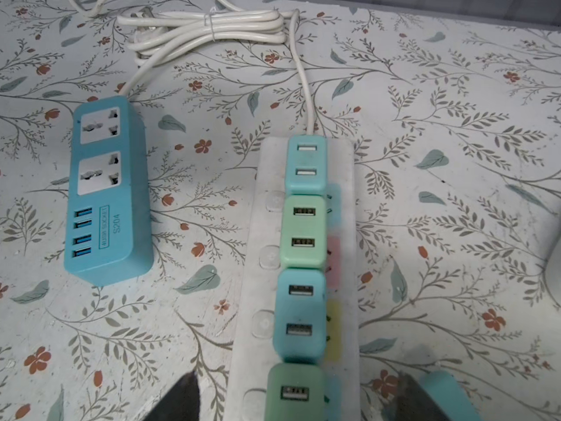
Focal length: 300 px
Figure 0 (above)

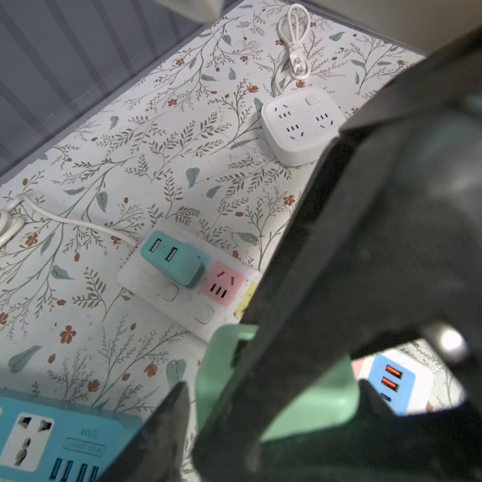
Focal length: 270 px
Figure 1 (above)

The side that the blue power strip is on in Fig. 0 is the left.
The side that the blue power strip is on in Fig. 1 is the right.
